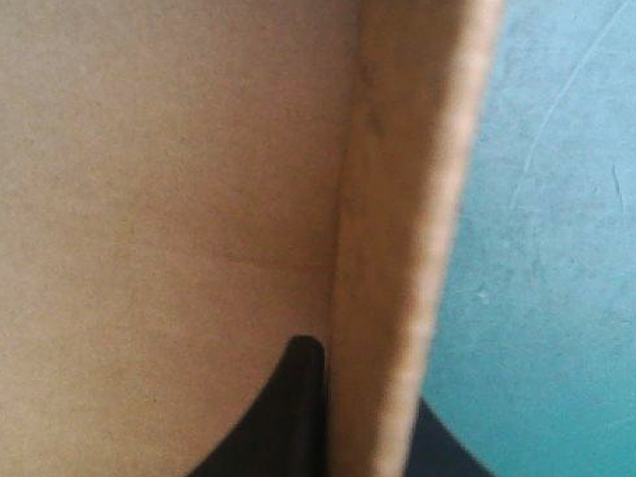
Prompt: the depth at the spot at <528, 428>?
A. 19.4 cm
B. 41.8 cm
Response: A

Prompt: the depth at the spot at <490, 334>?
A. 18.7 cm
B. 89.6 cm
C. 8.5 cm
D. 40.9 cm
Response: A

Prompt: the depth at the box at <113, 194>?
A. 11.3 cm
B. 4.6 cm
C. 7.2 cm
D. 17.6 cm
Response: D

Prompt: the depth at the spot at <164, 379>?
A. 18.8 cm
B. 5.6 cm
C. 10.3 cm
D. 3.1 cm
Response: A

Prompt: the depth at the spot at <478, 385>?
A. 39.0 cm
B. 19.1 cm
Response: B

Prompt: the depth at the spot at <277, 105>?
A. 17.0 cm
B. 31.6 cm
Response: A

